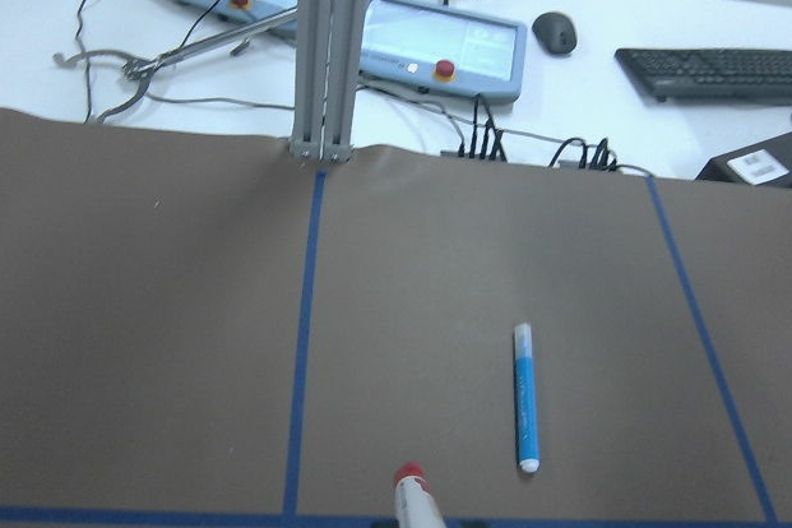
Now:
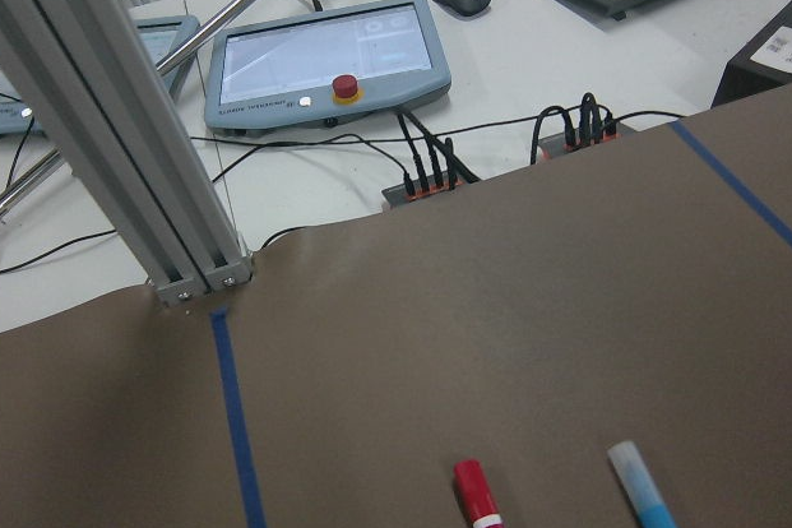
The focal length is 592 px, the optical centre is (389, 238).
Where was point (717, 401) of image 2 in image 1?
[588, 328]
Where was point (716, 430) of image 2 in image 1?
[580, 340]
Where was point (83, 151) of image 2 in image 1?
[304, 46]
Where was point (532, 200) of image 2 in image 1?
[536, 187]
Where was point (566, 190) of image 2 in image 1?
[560, 189]
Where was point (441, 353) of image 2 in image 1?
[445, 245]
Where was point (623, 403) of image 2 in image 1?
[535, 309]
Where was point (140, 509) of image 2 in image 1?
[249, 254]
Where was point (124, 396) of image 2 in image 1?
[253, 195]
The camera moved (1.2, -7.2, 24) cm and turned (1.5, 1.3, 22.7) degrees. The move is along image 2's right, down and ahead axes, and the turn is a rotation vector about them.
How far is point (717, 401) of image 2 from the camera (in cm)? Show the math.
In image 1: (588, 328)
Lens distortion: small
Without the rotation = (588, 328) rotated by (-1.5, -1.3, -22.7) degrees = (596, 262)
Disparity in y = 262 - 401 = -139 px
Pixels from centre = 262 - 238 = 24 px
Depth = (focal length * move down - pixels from centre * move ahead) / disparity = (592 * (-7.2) - 24 * 24) / (-139) = (-4262.4 - 576) / (-139) = -4838.4 / (-139) = 34.8 cm
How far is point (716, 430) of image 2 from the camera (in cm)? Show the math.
In image 1: (580, 340)
Lens distortion: small
Without the rotation = (580, 340) rotated by (-1.5, -1.3, -22.7) degrees = (594, 276)
Disparity in y = 276 - 430 = -154 px
Pixels from centre = 276 - 238 = 38 px
Depth = (focal length * move down - pixels from centre * move ahead) / disparity = (592 * (-7.2) - 38 * 24) / (-154) = (-4262.4 - 912) / (-154) = -5174.4 / (-154) = 33.6 cm
